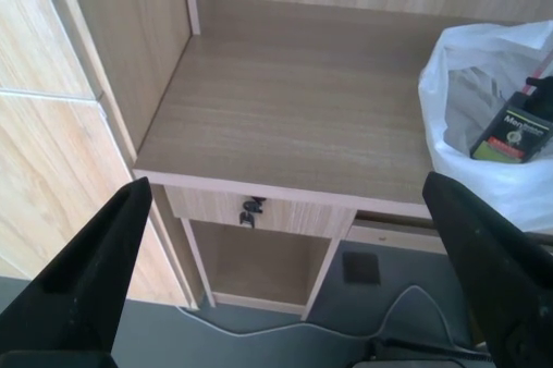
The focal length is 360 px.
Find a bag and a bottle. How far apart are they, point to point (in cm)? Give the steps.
Bag: pixel (541, 191), depth ≈ 39.3 cm
Bottle: pixel (529, 119), depth ≈ 42.5 cm
Difference in the image plane ≈ 8.8 cm
Depth difference = 42.5 − 39.3 = 3.2 cm
Straight-line distance = √(difference in the image plane² + depth difference²) = √(8.8² + 3.2²) = 9.4 cm
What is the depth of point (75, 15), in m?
0.333
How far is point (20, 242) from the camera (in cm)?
80.3
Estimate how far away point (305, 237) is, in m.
1.086
